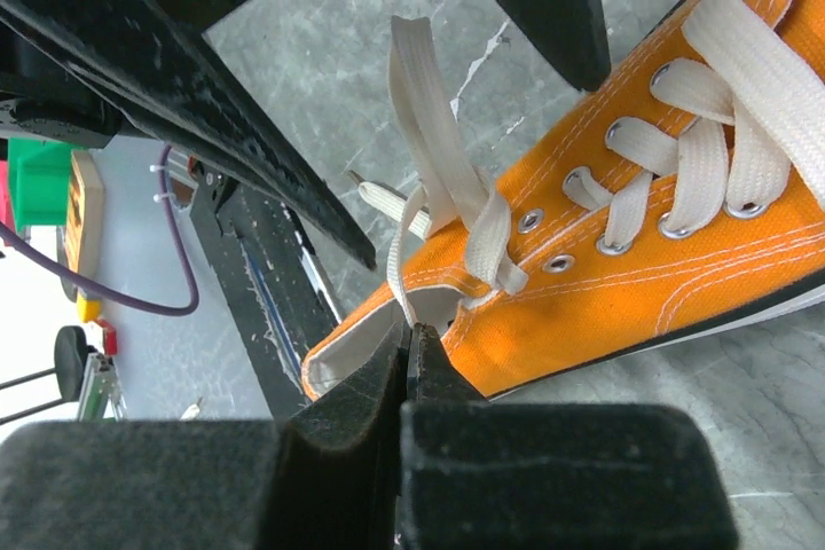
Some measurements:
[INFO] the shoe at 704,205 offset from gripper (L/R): 3 inches to the right
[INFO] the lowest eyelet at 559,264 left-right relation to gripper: Right
